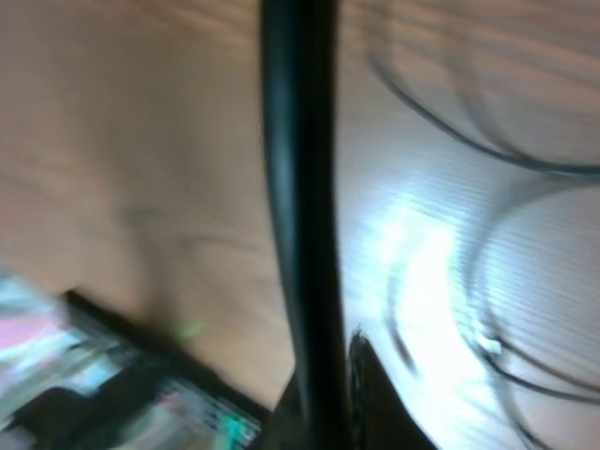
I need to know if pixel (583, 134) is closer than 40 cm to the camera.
Yes.
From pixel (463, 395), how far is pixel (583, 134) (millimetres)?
227
